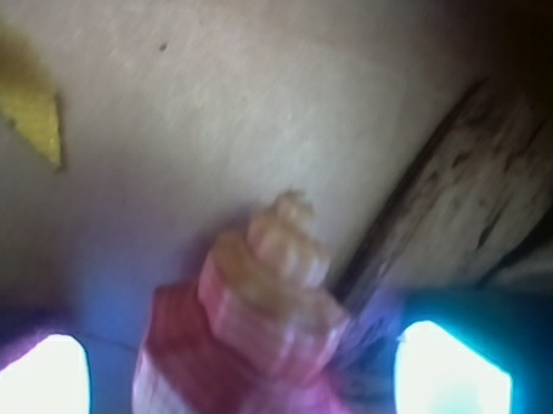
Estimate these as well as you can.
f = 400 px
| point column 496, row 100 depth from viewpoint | 8 centimeters |
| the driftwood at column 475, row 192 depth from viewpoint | 8 centimeters |
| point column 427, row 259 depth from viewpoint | 8 centimeters |
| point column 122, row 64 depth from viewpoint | 7 centimeters |
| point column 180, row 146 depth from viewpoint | 7 centimeters |
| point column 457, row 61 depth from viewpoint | 8 centimeters |
